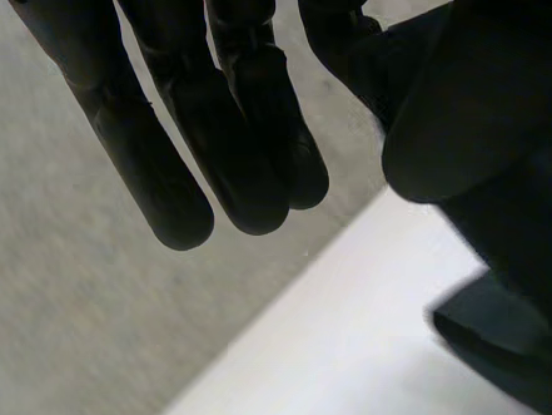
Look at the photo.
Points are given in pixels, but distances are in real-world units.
The straight-line distance between the spot at x=68, y=403 and the spot at x=351, y=171 is 44.3 centimeters.
The actual distance between the spot at x=36, y=146 and the spot at x=55, y=372 is close to 25.5 centimeters.
Weighing the spot at x=436, y=231 against the spot at x=110, y=364 for camera distance, the nearer is the spot at x=436, y=231.
Looking through the camera, the spot at x=59, y=223 is about 56.5 centimeters away.
